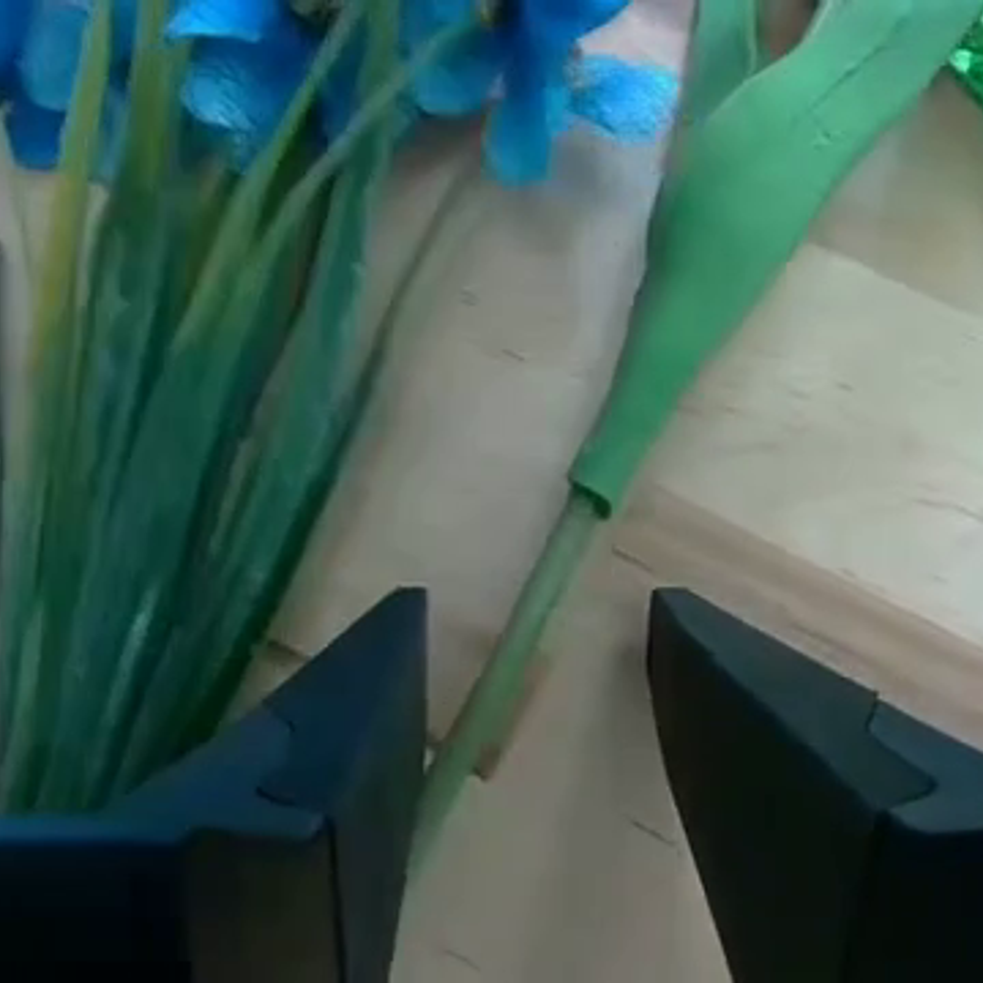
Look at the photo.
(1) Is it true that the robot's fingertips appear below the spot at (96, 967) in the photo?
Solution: No.
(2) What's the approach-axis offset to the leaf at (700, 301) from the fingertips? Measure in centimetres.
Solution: About 1.6cm along the axis.
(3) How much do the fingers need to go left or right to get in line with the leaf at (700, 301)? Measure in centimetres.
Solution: It's 1.7cm right.
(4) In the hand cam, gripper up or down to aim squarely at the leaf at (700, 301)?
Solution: Up, as the camera sees it.
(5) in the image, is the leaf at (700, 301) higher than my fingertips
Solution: Yes.
